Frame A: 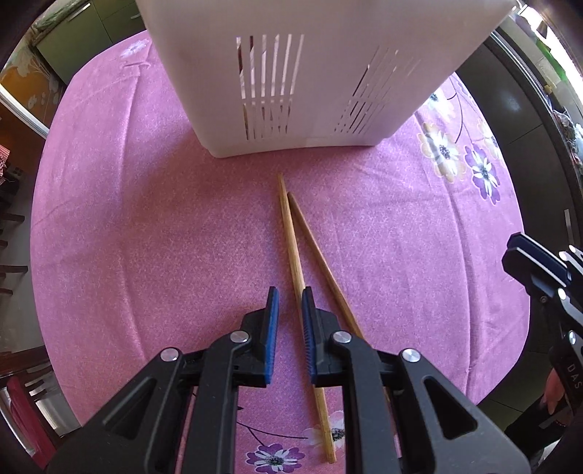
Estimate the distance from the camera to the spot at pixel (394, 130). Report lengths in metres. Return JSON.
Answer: {"value_m": 0.132}
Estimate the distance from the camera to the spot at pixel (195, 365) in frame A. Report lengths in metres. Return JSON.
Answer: {"value_m": 0.067}
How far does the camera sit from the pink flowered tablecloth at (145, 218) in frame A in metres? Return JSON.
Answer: {"value_m": 0.134}
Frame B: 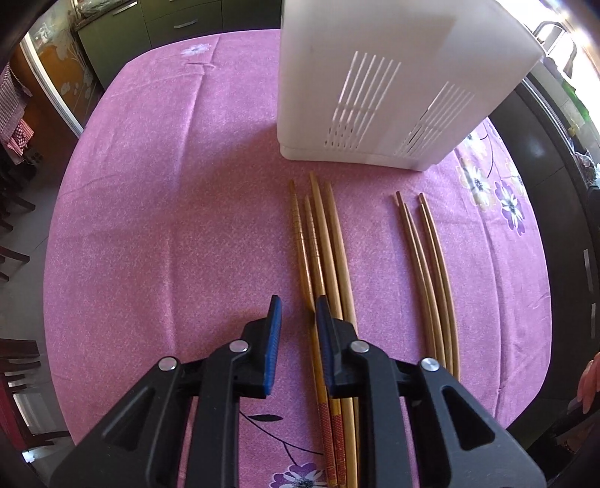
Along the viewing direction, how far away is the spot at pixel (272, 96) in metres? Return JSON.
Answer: {"value_m": 0.183}
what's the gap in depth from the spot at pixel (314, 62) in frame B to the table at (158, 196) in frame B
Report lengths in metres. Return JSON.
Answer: {"value_m": 0.065}
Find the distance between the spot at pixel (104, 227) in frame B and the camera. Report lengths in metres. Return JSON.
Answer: {"value_m": 0.133}
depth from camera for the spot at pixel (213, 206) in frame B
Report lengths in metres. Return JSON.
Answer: {"value_m": 0.148}
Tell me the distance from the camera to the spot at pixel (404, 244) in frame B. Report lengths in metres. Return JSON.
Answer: {"value_m": 0.156}
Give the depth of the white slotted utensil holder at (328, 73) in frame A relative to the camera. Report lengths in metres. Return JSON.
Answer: {"value_m": 0.076}
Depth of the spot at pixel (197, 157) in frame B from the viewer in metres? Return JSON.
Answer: {"value_m": 0.157}
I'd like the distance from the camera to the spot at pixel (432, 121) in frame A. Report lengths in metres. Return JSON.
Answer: {"value_m": 0.173}
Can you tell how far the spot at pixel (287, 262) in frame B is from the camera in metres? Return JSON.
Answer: {"value_m": 0.143}
